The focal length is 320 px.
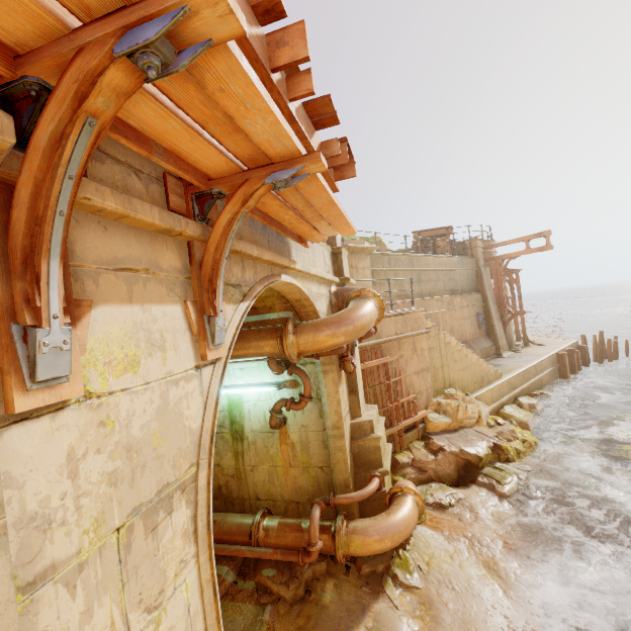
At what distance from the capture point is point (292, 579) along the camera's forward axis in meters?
5.36

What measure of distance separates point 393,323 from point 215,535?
6.52 m

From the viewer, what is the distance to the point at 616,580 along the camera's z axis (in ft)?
19.3

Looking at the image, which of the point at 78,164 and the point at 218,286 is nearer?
the point at 78,164

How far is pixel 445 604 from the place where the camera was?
17.4 ft

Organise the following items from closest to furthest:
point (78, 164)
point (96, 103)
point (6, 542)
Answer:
point (6, 542) < point (96, 103) < point (78, 164)

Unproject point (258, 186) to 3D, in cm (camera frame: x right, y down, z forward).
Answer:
(-38, -86, 216)

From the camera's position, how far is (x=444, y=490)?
793 cm

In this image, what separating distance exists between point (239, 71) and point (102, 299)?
120cm

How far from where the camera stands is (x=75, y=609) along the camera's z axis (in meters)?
1.30

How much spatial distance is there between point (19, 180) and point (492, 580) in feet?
26.7

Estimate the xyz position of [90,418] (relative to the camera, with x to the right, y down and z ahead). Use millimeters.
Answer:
(-1007, 461, 1457)

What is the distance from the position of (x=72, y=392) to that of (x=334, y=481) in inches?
218

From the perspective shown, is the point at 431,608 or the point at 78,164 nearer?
the point at 78,164

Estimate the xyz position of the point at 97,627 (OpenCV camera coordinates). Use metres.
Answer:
(-0.92, 1.33, 1.38)

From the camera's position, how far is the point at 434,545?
6.41m

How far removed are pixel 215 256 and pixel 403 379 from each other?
318 inches

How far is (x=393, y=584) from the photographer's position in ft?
18.3

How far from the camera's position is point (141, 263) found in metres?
1.85

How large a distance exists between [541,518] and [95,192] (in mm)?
10127

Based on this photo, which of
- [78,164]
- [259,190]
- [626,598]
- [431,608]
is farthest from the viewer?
[626,598]

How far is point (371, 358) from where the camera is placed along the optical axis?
8571 millimetres

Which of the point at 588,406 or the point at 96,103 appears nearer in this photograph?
the point at 96,103
